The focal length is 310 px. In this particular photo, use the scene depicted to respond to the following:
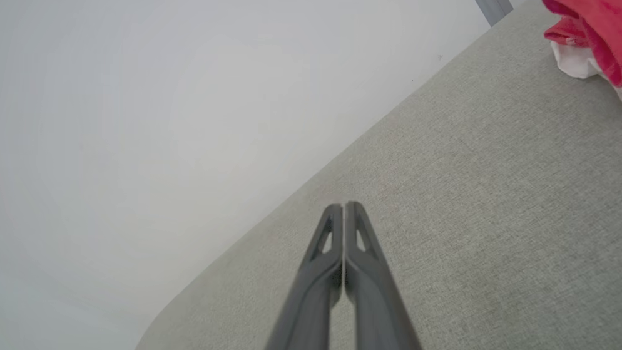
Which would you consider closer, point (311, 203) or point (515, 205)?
point (515, 205)

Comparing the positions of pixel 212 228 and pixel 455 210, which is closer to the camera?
pixel 455 210

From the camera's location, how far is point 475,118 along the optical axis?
0.871 feet

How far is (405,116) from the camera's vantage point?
1.203 feet

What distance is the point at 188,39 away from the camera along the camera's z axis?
53.7 centimetres

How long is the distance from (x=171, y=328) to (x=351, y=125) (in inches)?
18.66

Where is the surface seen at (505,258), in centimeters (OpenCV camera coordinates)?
(11.7, 5.1, 17.6)

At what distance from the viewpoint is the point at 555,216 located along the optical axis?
16.7 centimetres

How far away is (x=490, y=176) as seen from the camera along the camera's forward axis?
0.22m

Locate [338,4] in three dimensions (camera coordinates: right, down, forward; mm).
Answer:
(47, -295, 508)

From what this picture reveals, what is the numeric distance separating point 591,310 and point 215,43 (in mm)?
586

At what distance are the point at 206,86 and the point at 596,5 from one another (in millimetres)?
560

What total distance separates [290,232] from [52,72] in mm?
524

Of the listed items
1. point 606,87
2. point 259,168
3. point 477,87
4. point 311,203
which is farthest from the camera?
point 259,168

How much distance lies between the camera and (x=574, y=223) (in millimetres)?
158

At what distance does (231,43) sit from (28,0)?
0.32 meters

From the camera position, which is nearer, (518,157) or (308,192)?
(518,157)

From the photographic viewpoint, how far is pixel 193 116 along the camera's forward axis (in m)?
0.61

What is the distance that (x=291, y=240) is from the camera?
383 millimetres

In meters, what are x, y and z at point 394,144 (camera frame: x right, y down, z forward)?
(0.096, -0.035, 0.344)

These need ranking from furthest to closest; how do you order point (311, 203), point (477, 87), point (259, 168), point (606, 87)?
point (259, 168), point (311, 203), point (477, 87), point (606, 87)

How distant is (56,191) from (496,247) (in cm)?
80.4

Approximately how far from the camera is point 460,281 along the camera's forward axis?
7.47 inches
